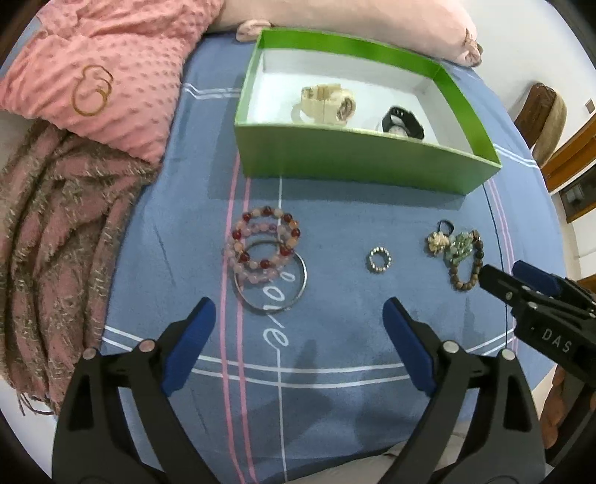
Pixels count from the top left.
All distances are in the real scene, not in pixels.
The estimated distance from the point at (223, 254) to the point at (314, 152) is 4.5 inches.
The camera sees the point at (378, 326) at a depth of 7.1 inches.
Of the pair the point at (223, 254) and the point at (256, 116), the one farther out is the point at (256, 116).
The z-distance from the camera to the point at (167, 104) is 7.7 inches.
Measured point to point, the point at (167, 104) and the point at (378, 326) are 12.4 inches apart.
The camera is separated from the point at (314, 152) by 7.0 inches.
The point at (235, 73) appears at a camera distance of 10.6 inches.
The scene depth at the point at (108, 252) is 6.3 inches.
